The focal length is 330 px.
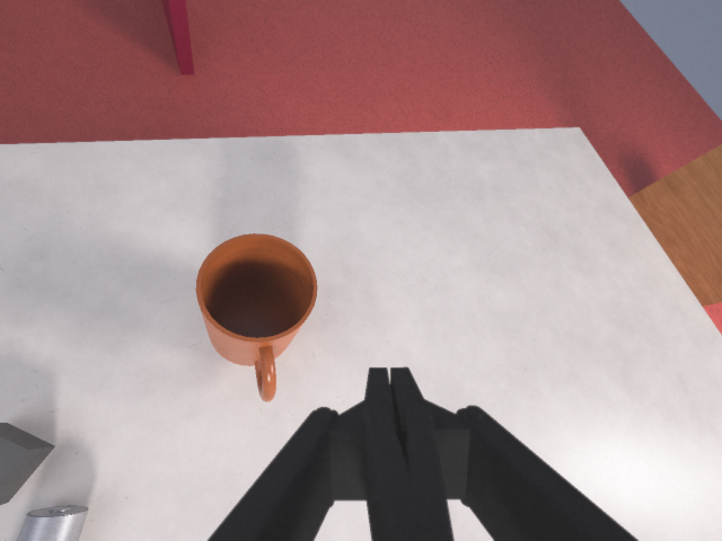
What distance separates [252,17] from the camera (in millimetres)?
1438

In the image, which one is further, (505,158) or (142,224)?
(505,158)

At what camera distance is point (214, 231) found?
35.7cm

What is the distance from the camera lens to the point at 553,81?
2152 mm

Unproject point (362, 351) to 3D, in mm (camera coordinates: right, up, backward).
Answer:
(2, -87, -358)

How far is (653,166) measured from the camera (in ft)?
7.028

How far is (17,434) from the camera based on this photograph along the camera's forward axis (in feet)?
0.764

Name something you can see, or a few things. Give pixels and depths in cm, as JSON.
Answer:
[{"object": "mug", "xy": [255, 301], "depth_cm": 33.7}]

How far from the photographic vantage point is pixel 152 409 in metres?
0.277

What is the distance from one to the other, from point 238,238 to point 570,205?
1.936ft

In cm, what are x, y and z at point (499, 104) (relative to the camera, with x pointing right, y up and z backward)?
(76.3, 91.9, -182.2)

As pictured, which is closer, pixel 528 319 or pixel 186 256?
pixel 186 256

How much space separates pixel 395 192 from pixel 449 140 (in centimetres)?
17.1

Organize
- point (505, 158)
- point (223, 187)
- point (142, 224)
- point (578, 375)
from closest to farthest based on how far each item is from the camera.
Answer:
1. point (142, 224)
2. point (223, 187)
3. point (578, 375)
4. point (505, 158)

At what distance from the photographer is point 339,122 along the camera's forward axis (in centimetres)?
135.7

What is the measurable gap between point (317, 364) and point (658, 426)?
48.3cm

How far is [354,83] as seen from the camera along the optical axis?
1.487m

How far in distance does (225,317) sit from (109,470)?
0.141 meters
